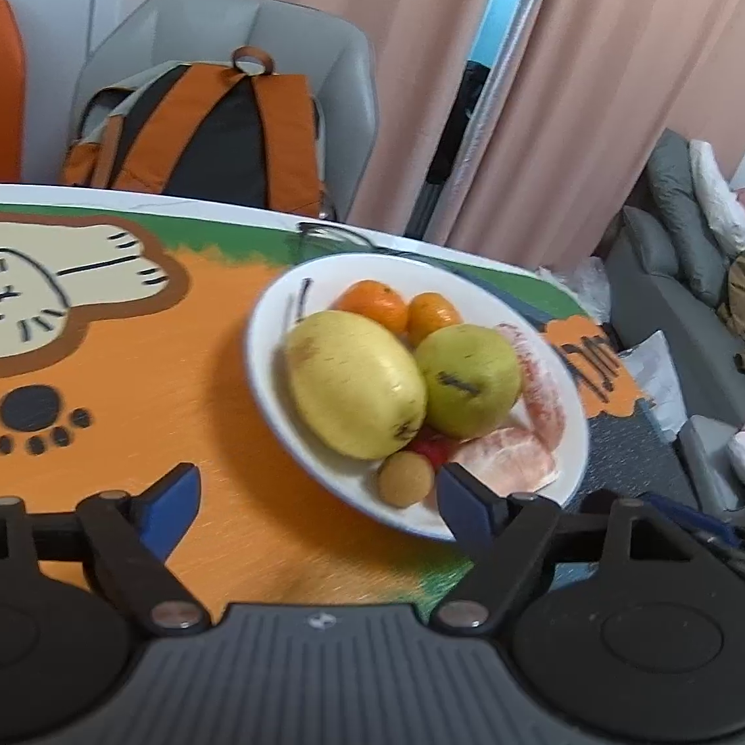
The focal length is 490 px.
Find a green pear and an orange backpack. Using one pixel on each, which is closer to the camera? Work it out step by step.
Green pear: at (470, 381), depth ≈ 22.1 cm
Orange backpack: at (207, 134), depth ≈ 57.6 cm
Depths: 22.1 < 57.6
Closer to the camera: green pear
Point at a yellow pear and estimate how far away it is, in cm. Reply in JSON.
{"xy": [355, 384], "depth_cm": 21.4}
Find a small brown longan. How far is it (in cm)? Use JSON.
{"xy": [404, 477], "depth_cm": 21.8}
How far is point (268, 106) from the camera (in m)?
0.592
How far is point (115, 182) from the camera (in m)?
0.548
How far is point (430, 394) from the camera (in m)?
0.235
